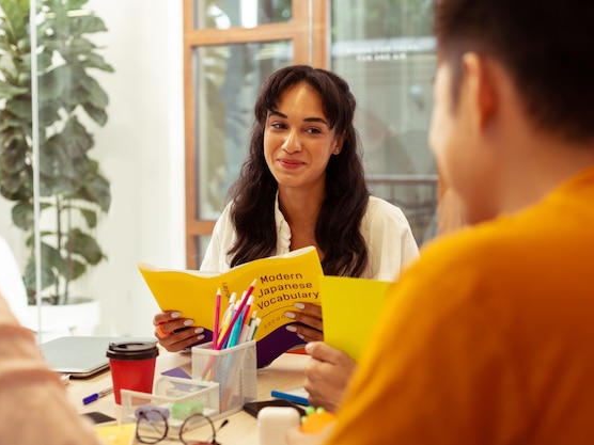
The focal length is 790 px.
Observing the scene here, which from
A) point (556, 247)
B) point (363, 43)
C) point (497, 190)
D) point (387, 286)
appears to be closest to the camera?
point (556, 247)

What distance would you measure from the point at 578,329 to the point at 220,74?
137 inches

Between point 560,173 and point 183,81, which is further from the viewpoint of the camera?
point 183,81

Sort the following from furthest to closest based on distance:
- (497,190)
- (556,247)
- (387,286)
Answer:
1. (387,286)
2. (497,190)
3. (556,247)

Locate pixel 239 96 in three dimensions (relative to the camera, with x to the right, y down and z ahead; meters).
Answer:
(-0.28, -0.62, 3.88)

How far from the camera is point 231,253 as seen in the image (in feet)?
7.63

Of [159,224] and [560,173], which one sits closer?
[560,173]

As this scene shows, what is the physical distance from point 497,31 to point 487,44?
0.04 feet

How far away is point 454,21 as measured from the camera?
66 centimetres

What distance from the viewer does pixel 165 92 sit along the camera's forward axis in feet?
13.3

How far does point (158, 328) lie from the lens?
179 cm

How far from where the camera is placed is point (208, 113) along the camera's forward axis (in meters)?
3.96

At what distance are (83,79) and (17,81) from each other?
0.31 meters

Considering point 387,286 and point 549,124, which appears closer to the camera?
point 549,124

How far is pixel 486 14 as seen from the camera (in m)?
0.64

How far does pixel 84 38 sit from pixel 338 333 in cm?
295

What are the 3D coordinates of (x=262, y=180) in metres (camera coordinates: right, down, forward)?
(-0.11, -0.13, 2.46)

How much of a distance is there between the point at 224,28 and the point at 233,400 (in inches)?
107

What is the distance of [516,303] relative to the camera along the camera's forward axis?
558 mm

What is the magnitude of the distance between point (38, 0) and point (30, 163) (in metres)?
0.77

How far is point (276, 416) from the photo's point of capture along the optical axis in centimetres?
114

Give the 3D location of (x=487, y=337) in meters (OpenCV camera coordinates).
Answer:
(0.13, 0.08, 0.56)

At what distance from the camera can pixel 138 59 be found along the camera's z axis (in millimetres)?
4059
